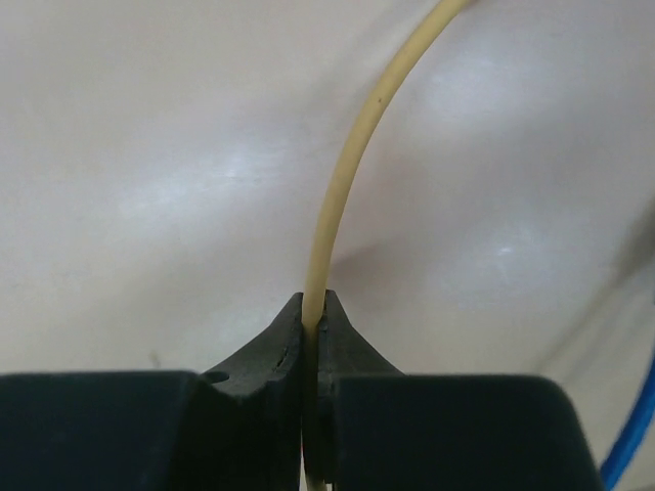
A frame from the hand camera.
What is the direct line distance between the surface at <532, 203> and the table at <154, 153>?
About 150 millimetres apart.
how far away is the table at <154, 153> from the camera in this shot
It's roughly 163 millimetres from the lens.
What's the range from the camera to the surface at <311, 226>?
Roughly 164 millimetres.
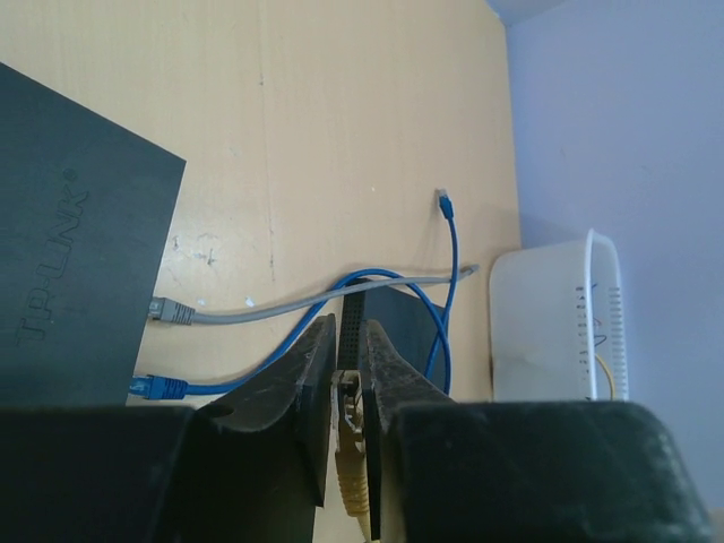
What is the direct line distance between the yellow plug at <352, 424> and the TP-LINK lettering at <61, 264>?
About 163 millimetres apart.
how far away is the yellow plug at <352, 424> from the camera in this shot
It's roughly 135 millimetres from the lens.
What's the range from the camera to the TP-LINK lettering at <61, 264>?
Roughly 205 millimetres.
